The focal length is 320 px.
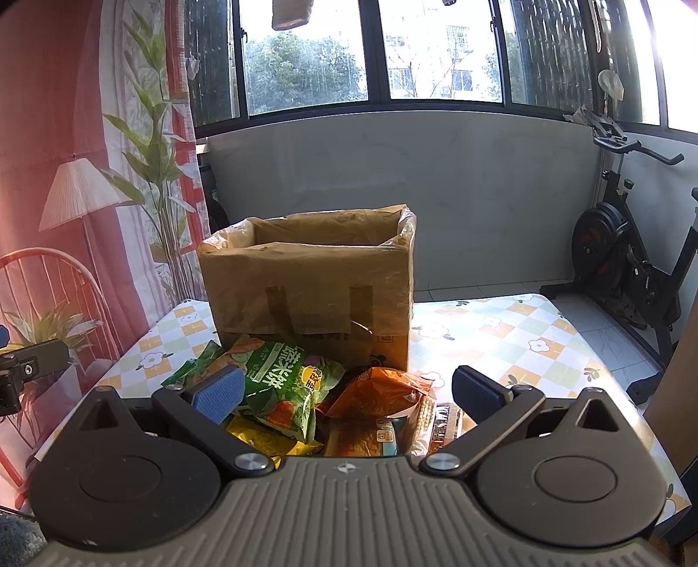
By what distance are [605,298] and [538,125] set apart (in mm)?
994

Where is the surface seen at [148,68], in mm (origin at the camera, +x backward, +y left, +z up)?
(-588, 526, 582)

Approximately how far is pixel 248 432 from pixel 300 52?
1765mm

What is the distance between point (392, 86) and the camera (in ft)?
4.777

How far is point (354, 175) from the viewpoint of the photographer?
1541mm

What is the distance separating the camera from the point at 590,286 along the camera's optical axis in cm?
141.2

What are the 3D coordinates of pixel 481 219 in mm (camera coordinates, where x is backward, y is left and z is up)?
(-1616, -717, 374)

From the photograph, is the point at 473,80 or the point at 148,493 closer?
the point at 148,493

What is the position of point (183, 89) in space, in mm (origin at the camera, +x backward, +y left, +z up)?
(-754, 495, 604)

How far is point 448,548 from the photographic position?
3.5cm

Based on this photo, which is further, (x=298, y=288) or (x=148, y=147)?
(x=148, y=147)

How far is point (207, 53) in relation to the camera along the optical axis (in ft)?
4.551

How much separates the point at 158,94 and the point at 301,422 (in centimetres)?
88.2

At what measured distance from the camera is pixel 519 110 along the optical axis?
1422 mm

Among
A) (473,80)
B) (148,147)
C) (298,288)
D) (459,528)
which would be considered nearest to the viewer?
(459,528)

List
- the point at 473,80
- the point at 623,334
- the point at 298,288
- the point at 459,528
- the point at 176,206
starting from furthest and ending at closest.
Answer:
the point at 473,80 > the point at 623,334 > the point at 176,206 > the point at 298,288 > the point at 459,528

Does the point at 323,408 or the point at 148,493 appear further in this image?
the point at 323,408

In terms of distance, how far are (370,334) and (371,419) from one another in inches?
4.43

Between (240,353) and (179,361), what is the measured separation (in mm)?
275

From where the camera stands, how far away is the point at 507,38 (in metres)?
1.281

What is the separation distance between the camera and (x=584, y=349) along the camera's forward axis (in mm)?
463

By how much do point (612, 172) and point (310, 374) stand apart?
163.7 cm

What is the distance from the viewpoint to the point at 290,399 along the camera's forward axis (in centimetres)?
31.8
